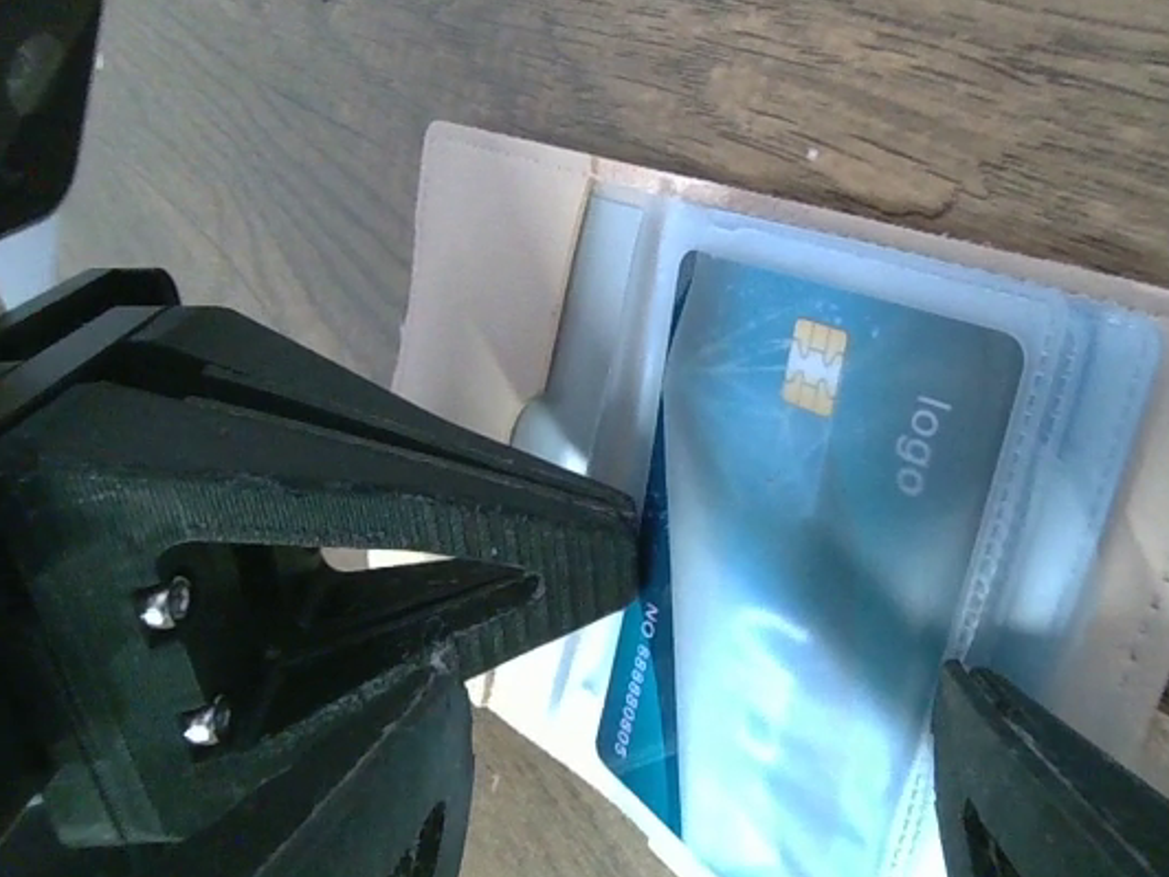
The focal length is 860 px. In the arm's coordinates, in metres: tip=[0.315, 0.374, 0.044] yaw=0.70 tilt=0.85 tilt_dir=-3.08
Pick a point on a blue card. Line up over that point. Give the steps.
Blue card: pixel (836, 544)
Spot straight below the gripper: (812, 679)
Offset right in the image ≈ 0.004 m
Offset up in the image ≈ 0.017 m
Image right, in the arm's axes = (cos(yaw), sin(yaw)) = (cos(0.70), sin(0.70)) = (0.765, 0.644)
Image up, in the arm's axes = (-sin(yaw), cos(yaw)) = (-0.644, 0.765)
Move = offset right × image right + offset up × image up = 0.004 × (0.765, 0.644) + 0.017 × (-0.644, 0.765) = (-0.008, 0.016) m
Target = tip + move = (0.315, 0.374) + (-0.008, 0.016) = (0.307, 0.390) m
Distance to move = √((-0.008)² + 0.016²) = 0.018 m
Lined up before the move (within 0.02 m)? 0.018 < 0.02, so yes
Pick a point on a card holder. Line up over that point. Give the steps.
Card holder: pixel (491, 245)
Spot straight below the gripper: (812, 679)
Offset right in the image ≈ -0.078 m
Offset up in the image ≈ 0.069 m
Image right, in the arm's axes = (cos(yaw), sin(yaw)) = (cos(0.70), sin(0.70)) = (0.765, 0.644)
Image up, in the arm's axes = (-sin(yaw), cos(yaw)) = (-0.644, 0.765)
Move = offset right × image right + offset up × image up = -0.078 × (0.765, 0.644) + 0.069 × (-0.644, 0.765) = (-0.104, 0.003) m
Target = tip + move = (0.315, 0.374) + (-0.104, 0.003) = (0.211, 0.377) m
Distance to move = √((-0.104)² + 0.003²) = 0.104 m
Lined up before the move (within 0.02 m)? 0.104 ≥ 0.02, so no
